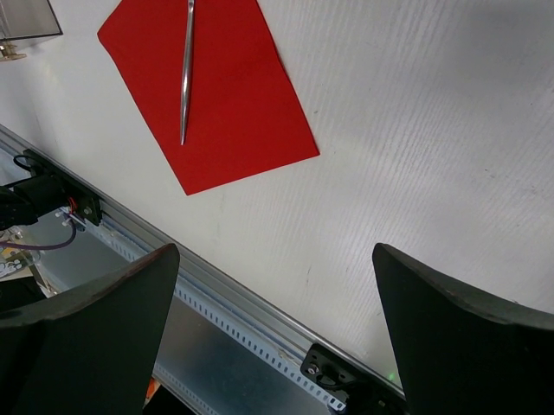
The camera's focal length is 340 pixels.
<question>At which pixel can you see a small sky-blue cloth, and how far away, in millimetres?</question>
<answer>I'd need a view that shows the small sky-blue cloth, and this one doesn't.</answer>
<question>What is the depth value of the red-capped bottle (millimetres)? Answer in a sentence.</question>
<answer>I can't find the red-capped bottle in this picture.</answer>
<question>What's the camera depth reading for the utensil (millimetres)? Tell me briefly.</question>
<answer>Approximately 319 mm.</answer>
<question>Any napkin in view?</question>
<answer>yep</answer>
<question>distance from camera to the spot at pixel (82,294) (millimetres)? Tell me briefly.</question>
<answer>Maybe 88 mm.</answer>
